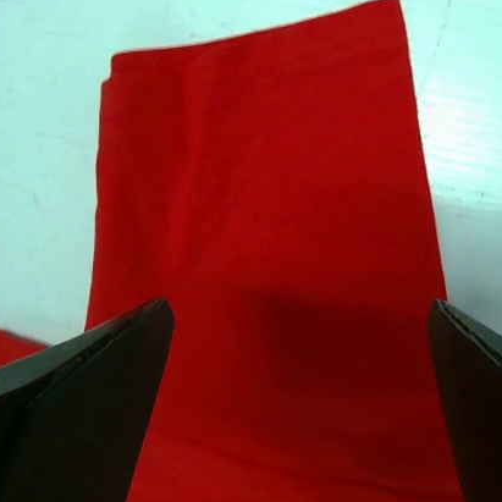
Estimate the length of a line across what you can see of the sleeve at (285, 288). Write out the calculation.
Physical size ≈ 15.8 cm
Endpoints: (89, 312), (441, 269)
Apparent size = √((441 - 89)² + (312 - 269)²) = 355 px
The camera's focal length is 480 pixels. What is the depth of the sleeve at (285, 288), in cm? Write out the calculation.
Depth = focal length × physical size / apparent size = 480 × 15.8 / 355 = 21.4 cm
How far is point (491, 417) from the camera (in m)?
0.098
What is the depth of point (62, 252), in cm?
22.0
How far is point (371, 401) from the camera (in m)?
0.199
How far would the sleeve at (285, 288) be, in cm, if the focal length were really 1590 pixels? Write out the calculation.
Depth = focal length × physical size / apparent size = 1590 × 15.8 / 355 = 70.8 cm
